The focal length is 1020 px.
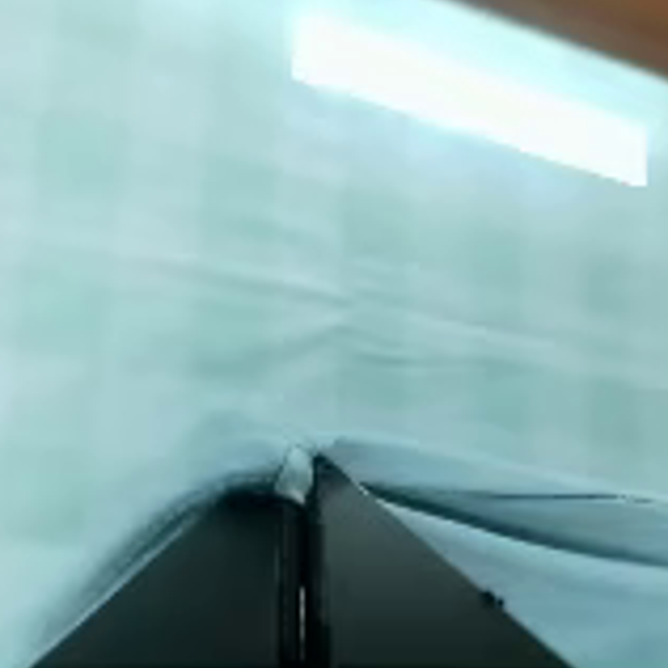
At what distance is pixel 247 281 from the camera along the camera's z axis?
47.6 cm

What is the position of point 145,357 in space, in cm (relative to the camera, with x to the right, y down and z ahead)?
(-8.2, 1.0, 44.5)

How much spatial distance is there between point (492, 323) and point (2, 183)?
25.6 centimetres

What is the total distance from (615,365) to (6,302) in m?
0.33

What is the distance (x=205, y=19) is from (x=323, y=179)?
9.8cm

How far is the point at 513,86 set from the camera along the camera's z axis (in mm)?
584

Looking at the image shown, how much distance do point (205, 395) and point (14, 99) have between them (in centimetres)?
15.4

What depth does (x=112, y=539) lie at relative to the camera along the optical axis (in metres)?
0.41

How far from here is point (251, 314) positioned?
0.48 m

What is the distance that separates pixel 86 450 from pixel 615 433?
0.956ft

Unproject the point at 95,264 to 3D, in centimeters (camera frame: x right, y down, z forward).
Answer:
(-10.4, -3.1, 44.2)

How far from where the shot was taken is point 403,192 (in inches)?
20.83

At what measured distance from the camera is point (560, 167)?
585 mm

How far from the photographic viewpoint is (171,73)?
482 millimetres

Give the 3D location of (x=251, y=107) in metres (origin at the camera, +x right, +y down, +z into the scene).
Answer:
(-0.040, -0.111, 0.498)

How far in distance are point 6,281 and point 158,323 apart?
2.66 inches

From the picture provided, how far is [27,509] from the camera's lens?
0.40 m

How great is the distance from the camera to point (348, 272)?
50.2 cm
